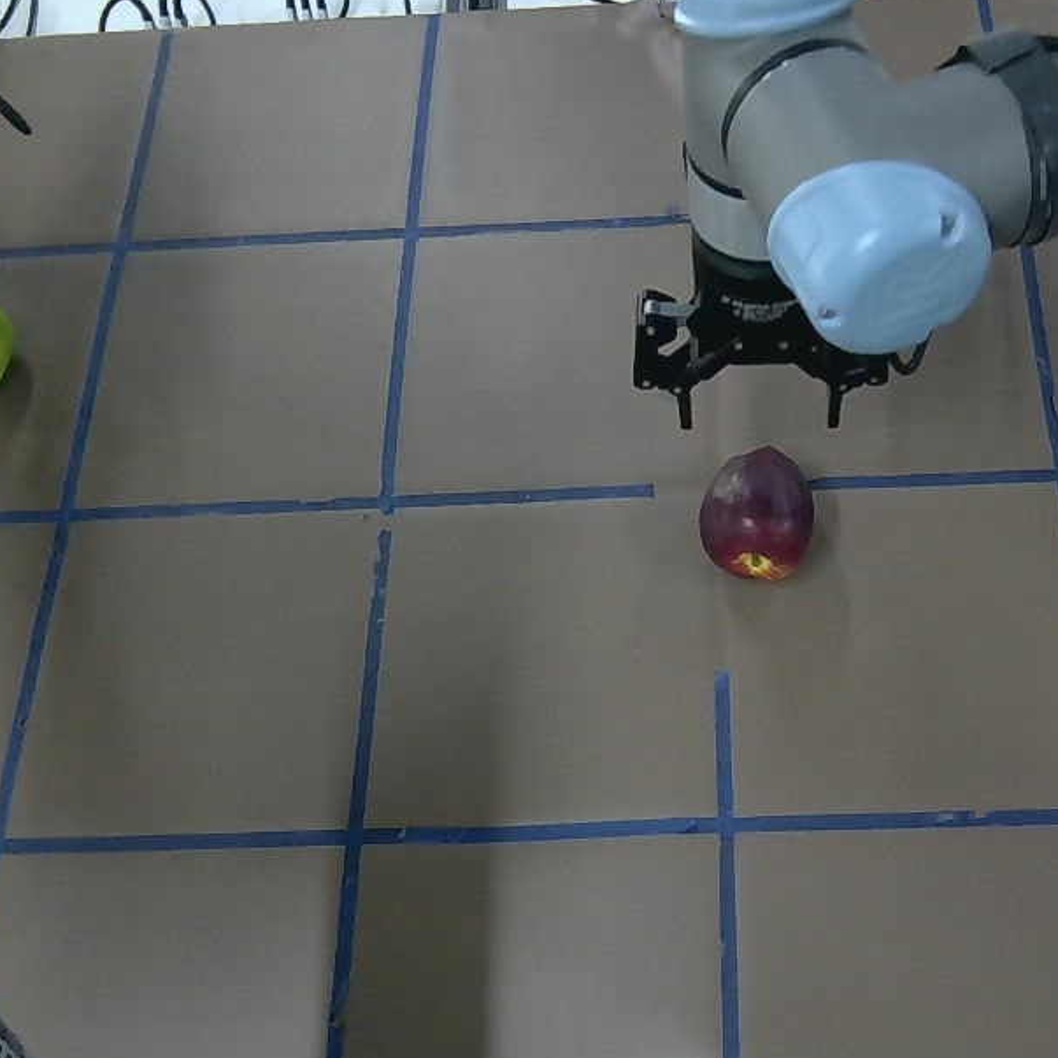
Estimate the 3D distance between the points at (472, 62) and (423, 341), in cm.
28.4
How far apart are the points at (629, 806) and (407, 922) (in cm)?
15.5
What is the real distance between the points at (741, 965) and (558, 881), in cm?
12.5
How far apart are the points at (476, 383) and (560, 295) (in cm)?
9.6
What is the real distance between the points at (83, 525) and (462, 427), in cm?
28.7
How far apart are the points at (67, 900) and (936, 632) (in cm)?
59.5
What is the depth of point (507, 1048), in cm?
74.1
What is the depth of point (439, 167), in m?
1.02
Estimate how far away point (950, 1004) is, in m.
0.74
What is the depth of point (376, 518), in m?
0.90
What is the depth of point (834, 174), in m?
0.46
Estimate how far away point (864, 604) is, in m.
0.84
